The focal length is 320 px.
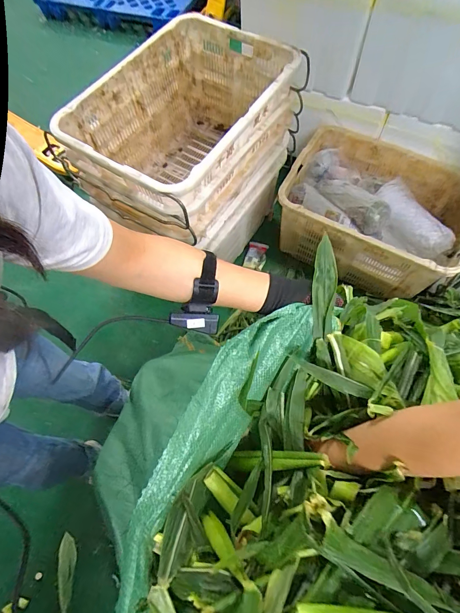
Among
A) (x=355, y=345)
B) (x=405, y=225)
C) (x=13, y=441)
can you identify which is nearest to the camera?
(x=355, y=345)

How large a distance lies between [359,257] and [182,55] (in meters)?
1.113

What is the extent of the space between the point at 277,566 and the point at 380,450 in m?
0.159

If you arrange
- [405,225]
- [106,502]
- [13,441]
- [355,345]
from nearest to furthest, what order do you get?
[355,345], [13,441], [106,502], [405,225]

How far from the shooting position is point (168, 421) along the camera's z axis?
0.779 m

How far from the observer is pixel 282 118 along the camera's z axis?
112.4 centimetres

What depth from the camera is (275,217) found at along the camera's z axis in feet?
4.985

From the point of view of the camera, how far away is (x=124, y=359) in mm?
1324

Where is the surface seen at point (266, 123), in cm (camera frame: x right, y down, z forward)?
(12.0, -59.8, 106.0)

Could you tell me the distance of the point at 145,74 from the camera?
1175 millimetres

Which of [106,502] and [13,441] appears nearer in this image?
[13,441]

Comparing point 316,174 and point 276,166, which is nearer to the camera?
point 276,166

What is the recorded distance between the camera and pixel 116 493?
2.747 ft

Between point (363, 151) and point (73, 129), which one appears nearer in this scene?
point (73, 129)

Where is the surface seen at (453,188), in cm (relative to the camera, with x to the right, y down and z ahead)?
(82.9, -43.8, 120.5)

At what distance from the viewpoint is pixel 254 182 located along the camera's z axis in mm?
1158

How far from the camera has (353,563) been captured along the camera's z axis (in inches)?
11.66

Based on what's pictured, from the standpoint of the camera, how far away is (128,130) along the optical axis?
1183 millimetres

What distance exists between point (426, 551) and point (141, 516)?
0.997ft

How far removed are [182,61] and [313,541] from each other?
1.683 metres

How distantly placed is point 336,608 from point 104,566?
3.297 feet

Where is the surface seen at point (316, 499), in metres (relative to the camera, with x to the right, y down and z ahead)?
(0.086, 0.192, 0.322)

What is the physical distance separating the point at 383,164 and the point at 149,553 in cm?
145.8
